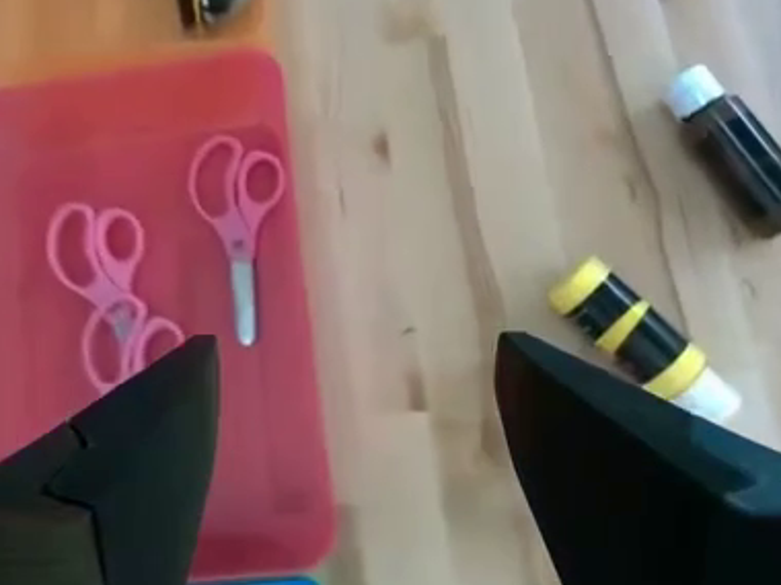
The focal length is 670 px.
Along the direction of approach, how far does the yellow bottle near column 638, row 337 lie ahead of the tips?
7.8 inches in the pointing direction.

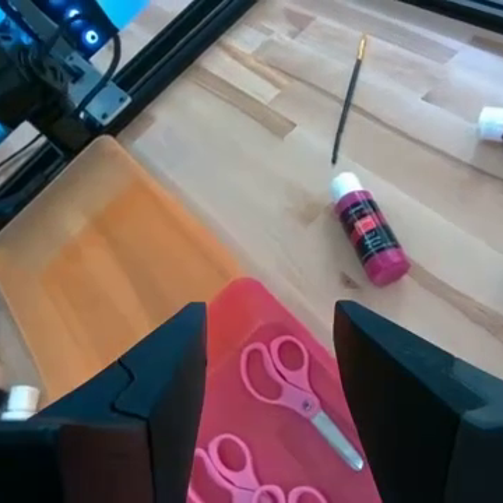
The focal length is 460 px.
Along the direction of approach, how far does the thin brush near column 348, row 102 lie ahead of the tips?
15.4 inches in the pointing direction.

